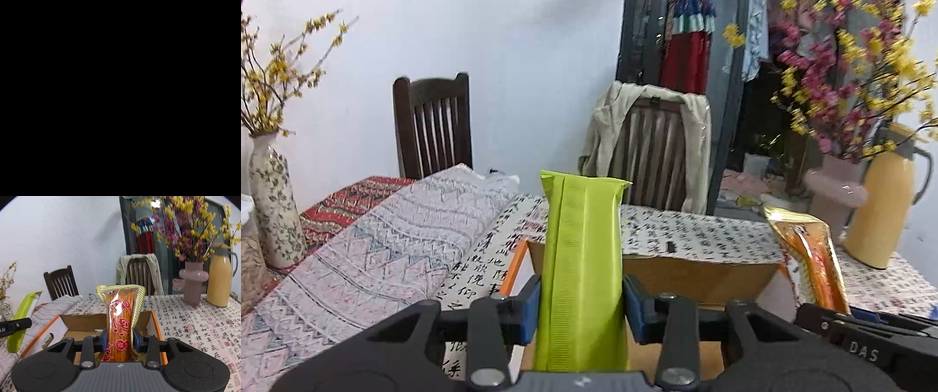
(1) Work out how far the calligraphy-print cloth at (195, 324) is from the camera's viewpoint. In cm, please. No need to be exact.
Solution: approx. 33 cm
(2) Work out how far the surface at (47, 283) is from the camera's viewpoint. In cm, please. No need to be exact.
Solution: approx. 80 cm
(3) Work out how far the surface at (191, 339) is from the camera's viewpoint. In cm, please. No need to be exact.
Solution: approx. 27 cm
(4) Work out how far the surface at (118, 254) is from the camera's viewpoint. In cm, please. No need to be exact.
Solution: approx. 174 cm
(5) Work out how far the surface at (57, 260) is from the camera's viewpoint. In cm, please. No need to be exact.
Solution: approx. 92 cm
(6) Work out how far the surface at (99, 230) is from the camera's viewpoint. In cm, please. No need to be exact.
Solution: approx. 152 cm
